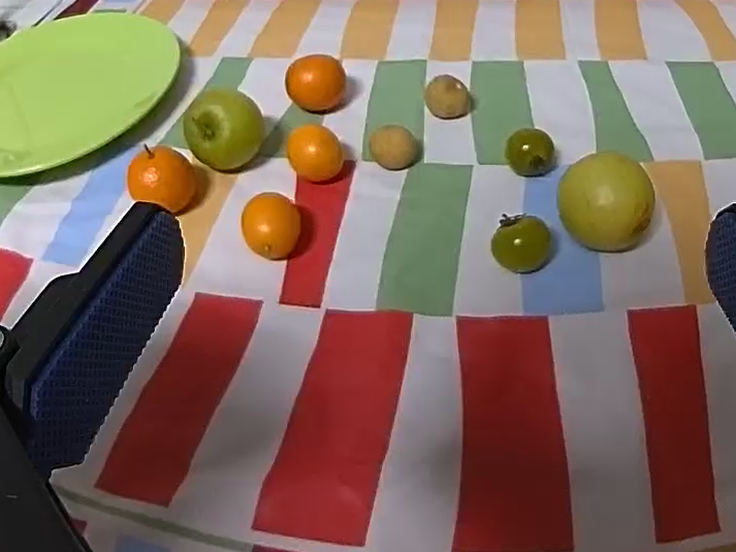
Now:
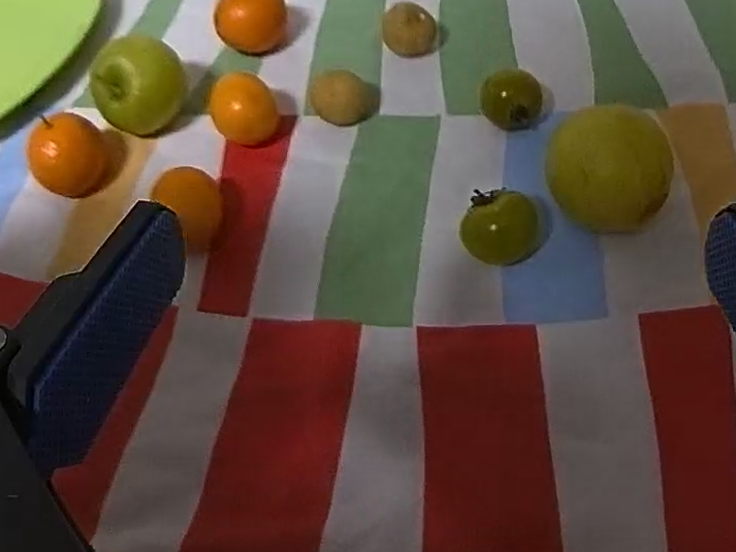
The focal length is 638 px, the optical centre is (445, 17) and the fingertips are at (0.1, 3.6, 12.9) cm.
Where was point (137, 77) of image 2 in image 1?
[228, 122]
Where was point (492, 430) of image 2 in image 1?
[514, 393]
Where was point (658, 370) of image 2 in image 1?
[642, 353]
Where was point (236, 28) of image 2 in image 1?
[306, 89]
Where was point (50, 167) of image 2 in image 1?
[150, 190]
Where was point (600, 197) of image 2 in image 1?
[600, 219]
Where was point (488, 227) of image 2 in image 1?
[513, 241]
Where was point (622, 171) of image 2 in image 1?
[619, 200]
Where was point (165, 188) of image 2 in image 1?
[257, 209]
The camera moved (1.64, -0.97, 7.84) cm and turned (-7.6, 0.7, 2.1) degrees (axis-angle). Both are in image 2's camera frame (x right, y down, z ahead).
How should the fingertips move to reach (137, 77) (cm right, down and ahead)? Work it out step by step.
Match in image 1: (228, 122)
Lens distortion: too large to triangulate
Estimated depth ≈ 27.2 cm
Right of the camera ≈ -14.3 cm
Down from the camera ≈ 2.8 cm
Offset = (right, down, depth) − fingertips = (-14.3, 2.8, 27.2) − (0.1, 3.6, 12.9) = (-14.4, -0.8, 14.3) cm
Is that point where the fingertips would close? no
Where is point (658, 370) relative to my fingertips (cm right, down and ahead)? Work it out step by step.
Match in image 1: (642, 353)
Lens distortion: large, but it mostly cancels out here
Without the rotation = (642, 353) rotated by (7.6, -0.7, -2.1) degrees = (633, 244)
Parallax in y = 244 − 370 = -126 px
Pixels from centre = 244 − 17 = 227 px
Depth = (focal length × move down − pixels from centre × move ahead) ÷ parallax = (638 × (-0.97) − 227 × 7.84) ÷ (-126) = (-618.86 − 1779.68) ÷ (-126) = -2398.54 ÷ (-126) = 19.0 cm
Right of the camera ≈ 7.5 cm
Down from the camera ≈ 12.4 cm
Offset = (right, down, depth) − fingertips = (7.5, 12.4, 19.0) − (0.1, 3.6, 12.9) = (7.4, 8.8, 6.1) cm
Is that point where the fingertips would close? no
